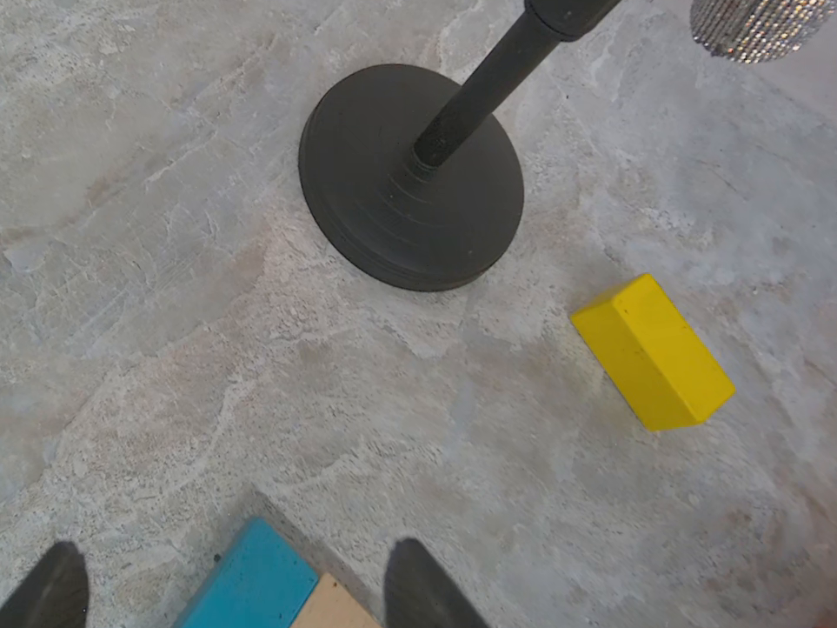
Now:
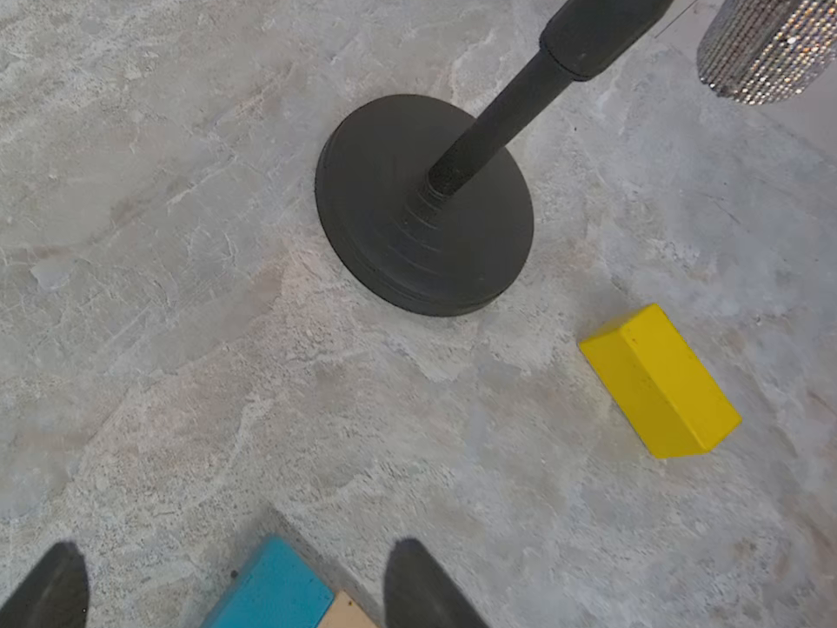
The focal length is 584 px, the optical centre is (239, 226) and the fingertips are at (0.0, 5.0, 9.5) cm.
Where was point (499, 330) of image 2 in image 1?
[488, 305]
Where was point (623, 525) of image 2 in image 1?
[615, 499]
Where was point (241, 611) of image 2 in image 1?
[224, 595]
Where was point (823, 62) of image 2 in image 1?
[822, 15]
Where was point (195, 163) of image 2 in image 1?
[174, 140]
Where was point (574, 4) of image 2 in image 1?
out of view
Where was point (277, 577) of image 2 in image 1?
[261, 559]
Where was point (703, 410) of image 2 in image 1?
[697, 380]
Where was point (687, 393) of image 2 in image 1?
[681, 364]
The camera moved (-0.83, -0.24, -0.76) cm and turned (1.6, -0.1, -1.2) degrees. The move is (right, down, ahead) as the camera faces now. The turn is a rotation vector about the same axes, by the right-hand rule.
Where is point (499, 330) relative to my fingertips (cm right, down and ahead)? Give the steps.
Match in image 1: (488, 305)
Lens distortion: small
Corrected for the turn = (488, 305) rotated by (-1.6, 0.1, 1.2) degrees = (488, 327)
Shift in x = 488 - 499 = -11 px
Pixels from centre = 488 - 239 = 249 px
Depth = (focal length * move right - pixels from centre * move ahead) / shift = (584 * (-0.83) - 249 * (-0.76)) / (-11) = (-484.72 - (-189.24)) / (-11) = -295.48 / (-11) = 26.9 cm
Right of the camera: about 12.0 cm
Down from the camera: about 4.5 cm
Offset = (right, down, depth) - fingertips = (12.0, 4.5, 26.9) - (0.0, 5.0, 9.5) = (12.0, -0.5, 17.4) cm
Would the fingertips close on that exact spot? no
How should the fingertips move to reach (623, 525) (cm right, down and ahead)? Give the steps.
Match in image 1: (615, 499)
Lens distortion: small
Corrected for the turn = (615, 499) rotated by (-1.6, 0.1, 1.2) degrees = (616, 527)
Shift in x = 616 - 623 = -7 px, too small to triangulate
Depth: about 25.2 cm
Right of the camera: about 16.7 cm
Down from the camera: about 12.0 cm
Offset = (right, down, depth) - fingertips = (16.7, 12.0, 25.2) - (0.0, 5.0, 9.5) = (16.7, 7.0, 15.7) cm
Would the fingertips close on that exact spot? no
